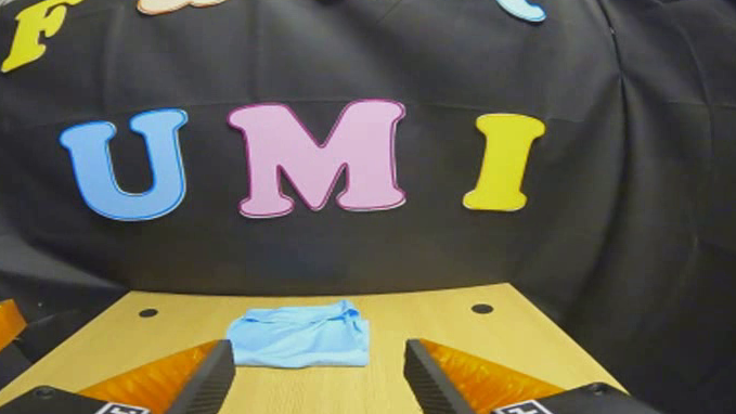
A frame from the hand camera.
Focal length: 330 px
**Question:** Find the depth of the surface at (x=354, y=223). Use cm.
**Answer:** about 77.1 centimetres

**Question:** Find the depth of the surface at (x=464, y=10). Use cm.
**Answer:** about 57.8 centimetres

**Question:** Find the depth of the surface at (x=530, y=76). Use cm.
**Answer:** about 65.7 centimetres

